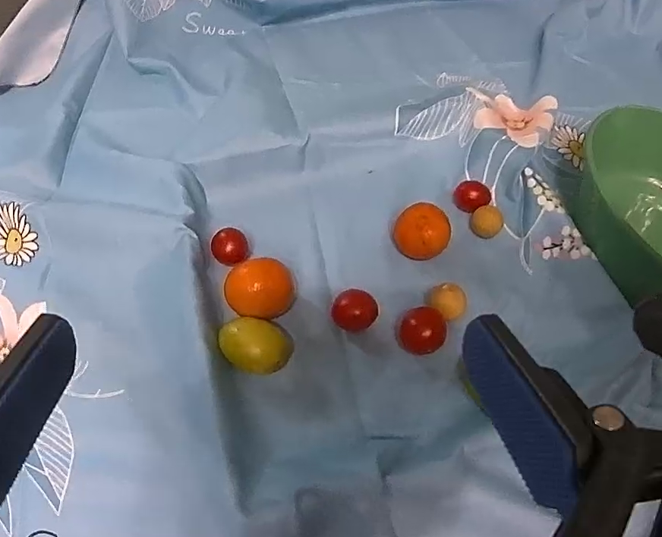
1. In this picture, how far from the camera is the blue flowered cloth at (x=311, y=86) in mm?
Approx. 454 millimetres.
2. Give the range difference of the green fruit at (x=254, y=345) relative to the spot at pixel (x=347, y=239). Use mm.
Approx. -82 millimetres.
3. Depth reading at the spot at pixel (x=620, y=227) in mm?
Approx. 266 millimetres.
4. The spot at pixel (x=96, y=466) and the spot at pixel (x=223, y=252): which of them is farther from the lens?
The spot at pixel (x=223, y=252).
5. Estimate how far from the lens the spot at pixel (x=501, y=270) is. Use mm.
Approx. 340 millimetres.
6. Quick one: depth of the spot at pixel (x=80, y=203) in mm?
Approx. 344 millimetres.
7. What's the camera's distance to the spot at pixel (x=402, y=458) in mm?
Approx. 252 millimetres.
